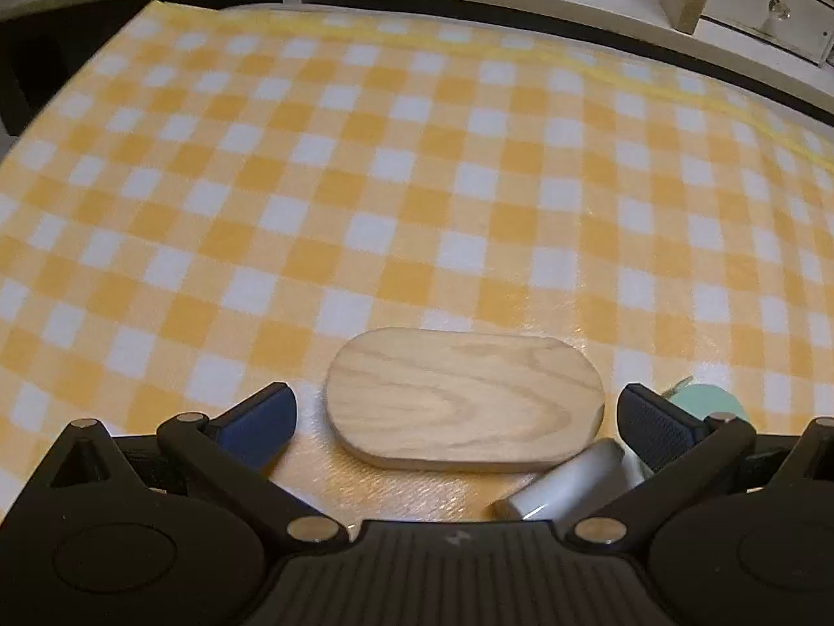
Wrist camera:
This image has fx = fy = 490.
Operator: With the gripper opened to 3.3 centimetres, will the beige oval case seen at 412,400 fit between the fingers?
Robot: nope
